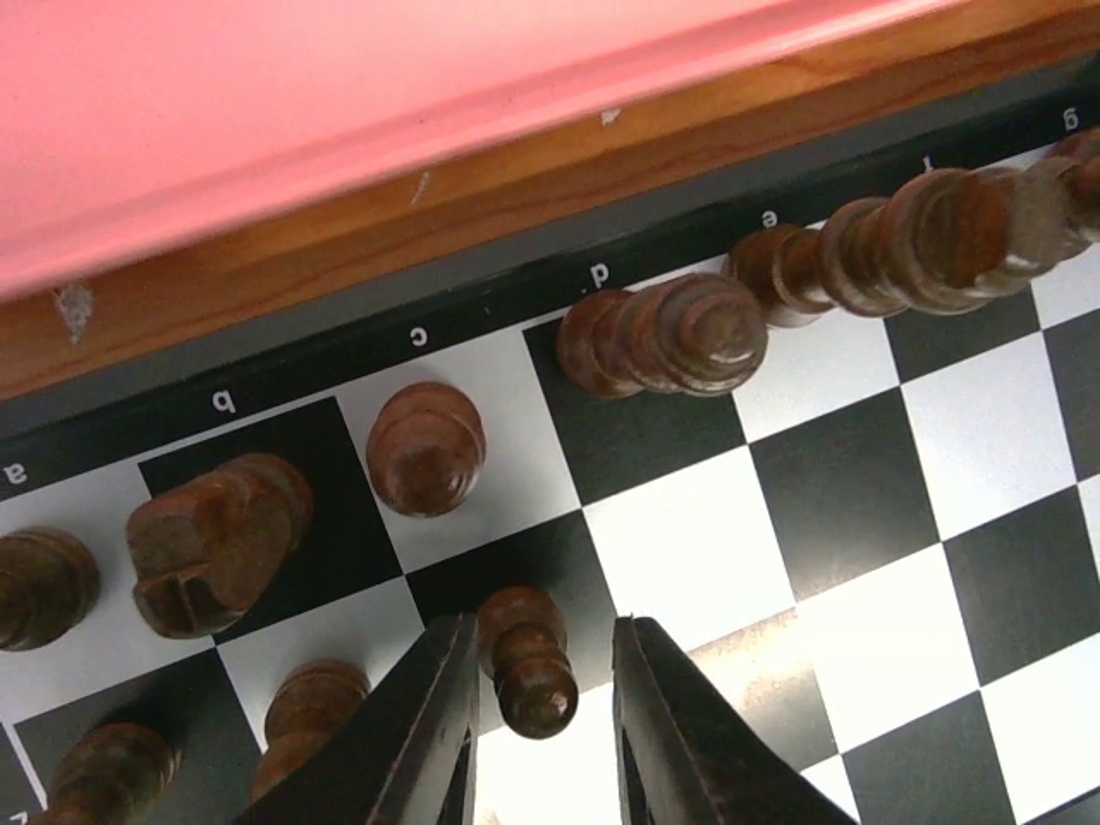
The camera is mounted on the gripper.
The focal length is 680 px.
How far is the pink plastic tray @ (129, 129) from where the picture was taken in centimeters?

11.1 cm

